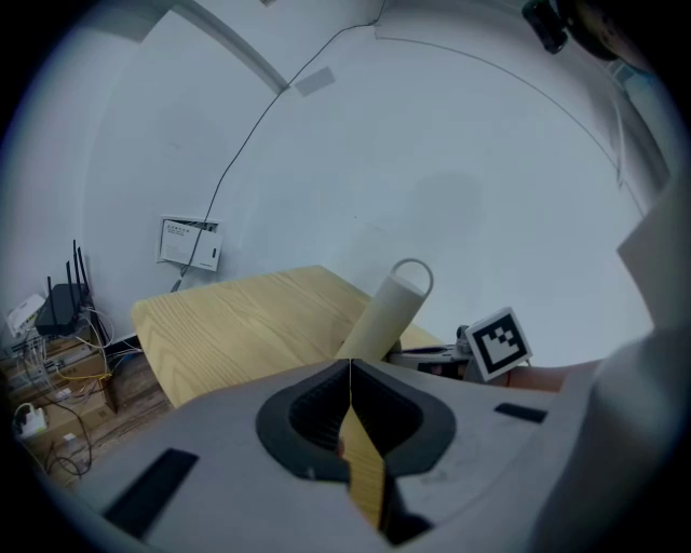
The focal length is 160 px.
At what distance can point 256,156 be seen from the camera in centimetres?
69.1

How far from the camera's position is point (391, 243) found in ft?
1.92

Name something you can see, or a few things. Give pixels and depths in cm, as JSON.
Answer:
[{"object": "container", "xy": [394, 308], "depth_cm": 18.3}]

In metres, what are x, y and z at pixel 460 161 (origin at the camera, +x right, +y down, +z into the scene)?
(0.419, -0.424, 0.454)

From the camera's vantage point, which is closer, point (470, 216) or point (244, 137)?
point (470, 216)

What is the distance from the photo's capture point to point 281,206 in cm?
70.3

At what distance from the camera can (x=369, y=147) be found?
54.8 cm

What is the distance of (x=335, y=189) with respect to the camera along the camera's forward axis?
2.023 ft

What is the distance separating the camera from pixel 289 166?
0.66 metres

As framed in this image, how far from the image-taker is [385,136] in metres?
0.52

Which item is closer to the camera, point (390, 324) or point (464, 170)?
point (390, 324)

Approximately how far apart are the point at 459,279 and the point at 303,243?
641 mm

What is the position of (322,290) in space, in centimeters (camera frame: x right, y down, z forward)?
(-7.4, 4.3, 48.9)

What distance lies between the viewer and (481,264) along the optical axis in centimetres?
49.2

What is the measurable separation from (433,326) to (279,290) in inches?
22.30

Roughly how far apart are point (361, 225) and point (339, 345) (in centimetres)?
45.5

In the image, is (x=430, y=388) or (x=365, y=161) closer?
(x=430, y=388)
